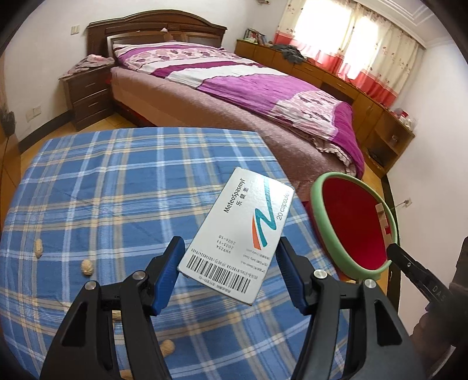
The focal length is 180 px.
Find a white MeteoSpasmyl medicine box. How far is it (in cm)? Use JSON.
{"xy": [238, 238], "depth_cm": 10.7}
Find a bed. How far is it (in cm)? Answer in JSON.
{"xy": [234, 84], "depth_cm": 81.7}
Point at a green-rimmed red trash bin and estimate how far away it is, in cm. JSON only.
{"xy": [323, 231], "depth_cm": 25.1}
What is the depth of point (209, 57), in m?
1.534
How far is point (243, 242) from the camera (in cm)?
10.5
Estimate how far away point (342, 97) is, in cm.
213.0
